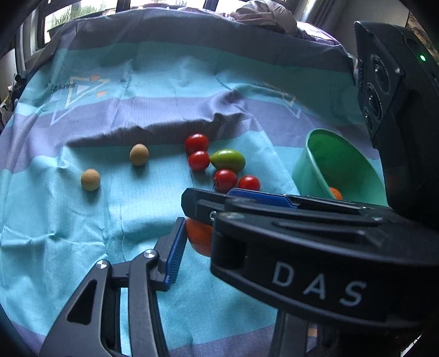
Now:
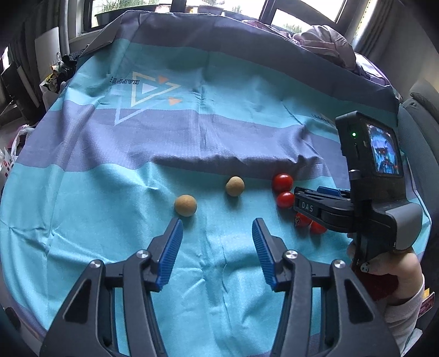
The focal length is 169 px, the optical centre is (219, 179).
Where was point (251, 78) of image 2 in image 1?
[179, 58]
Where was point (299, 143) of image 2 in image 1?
[224, 106]
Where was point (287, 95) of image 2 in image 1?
[221, 69]
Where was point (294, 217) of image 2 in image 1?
[212, 179]
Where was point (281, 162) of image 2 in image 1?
[192, 123]
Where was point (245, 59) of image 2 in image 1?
[174, 42]
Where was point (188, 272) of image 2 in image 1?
[91, 246]
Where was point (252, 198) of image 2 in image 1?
[162, 165]
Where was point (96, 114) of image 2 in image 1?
[38, 121]
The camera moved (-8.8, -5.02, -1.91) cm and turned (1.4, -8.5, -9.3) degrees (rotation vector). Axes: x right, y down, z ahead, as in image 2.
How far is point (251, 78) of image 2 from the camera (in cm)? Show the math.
Match in image 1: (179, 58)
Lens distortion: too large to triangulate
Depth: about 40.8 cm
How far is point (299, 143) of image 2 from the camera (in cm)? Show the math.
Match in image 1: (224, 106)
Lens distortion: too large to triangulate
Depth: about 30.5 cm
